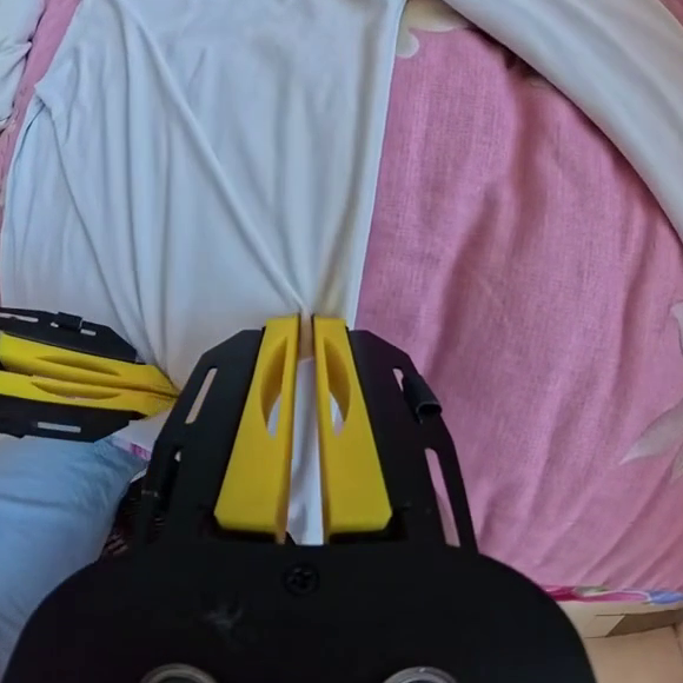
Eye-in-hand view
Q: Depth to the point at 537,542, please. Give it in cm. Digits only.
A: 15.1
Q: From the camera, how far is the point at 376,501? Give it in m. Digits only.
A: 0.064
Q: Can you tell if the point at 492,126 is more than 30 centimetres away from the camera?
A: no
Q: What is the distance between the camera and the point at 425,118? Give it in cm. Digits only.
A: 13.5
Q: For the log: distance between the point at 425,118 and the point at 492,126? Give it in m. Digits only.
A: 0.033
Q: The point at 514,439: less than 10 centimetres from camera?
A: no
